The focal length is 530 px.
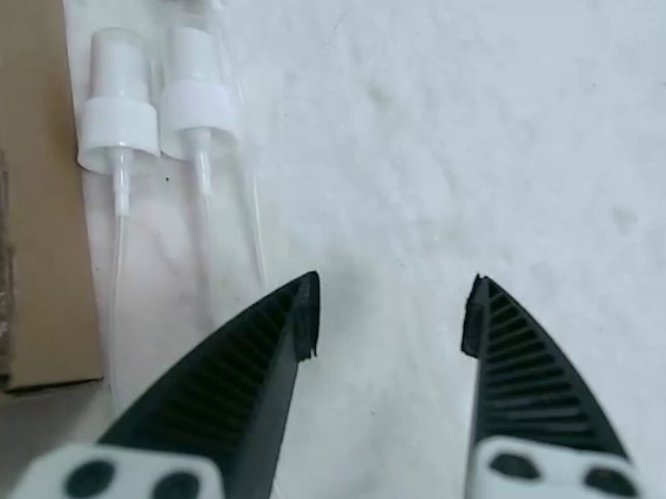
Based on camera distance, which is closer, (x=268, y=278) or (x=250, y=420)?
(x=250, y=420)

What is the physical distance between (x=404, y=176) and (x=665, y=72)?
10.6 cm

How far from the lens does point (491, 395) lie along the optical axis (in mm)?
93

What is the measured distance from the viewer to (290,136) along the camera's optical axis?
7.29 inches

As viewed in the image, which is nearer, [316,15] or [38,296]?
[38,296]

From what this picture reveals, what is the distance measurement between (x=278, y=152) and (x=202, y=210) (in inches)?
1.30

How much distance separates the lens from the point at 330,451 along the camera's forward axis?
16.5 cm

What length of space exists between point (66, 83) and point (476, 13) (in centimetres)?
14.6

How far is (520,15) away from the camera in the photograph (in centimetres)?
19.5

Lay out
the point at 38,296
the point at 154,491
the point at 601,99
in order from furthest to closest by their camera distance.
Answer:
1. the point at 601,99
2. the point at 38,296
3. the point at 154,491

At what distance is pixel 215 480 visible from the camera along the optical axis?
0.073 metres

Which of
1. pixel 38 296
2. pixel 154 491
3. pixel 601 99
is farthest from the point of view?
pixel 601 99

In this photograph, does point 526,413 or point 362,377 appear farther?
point 362,377

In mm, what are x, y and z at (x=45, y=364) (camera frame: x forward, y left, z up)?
(135, 71, -28)

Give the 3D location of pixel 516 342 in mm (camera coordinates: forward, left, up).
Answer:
(108, -38, -19)

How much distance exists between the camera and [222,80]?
0.609ft

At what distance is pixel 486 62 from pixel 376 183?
6.2 cm

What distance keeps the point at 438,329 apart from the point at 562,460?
9.9cm

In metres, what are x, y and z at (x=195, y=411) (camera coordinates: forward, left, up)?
(0.091, 0.023, -0.027)

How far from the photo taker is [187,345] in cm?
17.4

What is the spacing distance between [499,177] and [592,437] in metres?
0.114

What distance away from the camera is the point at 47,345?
13.8 cm

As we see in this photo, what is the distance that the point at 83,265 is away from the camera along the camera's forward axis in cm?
16.8
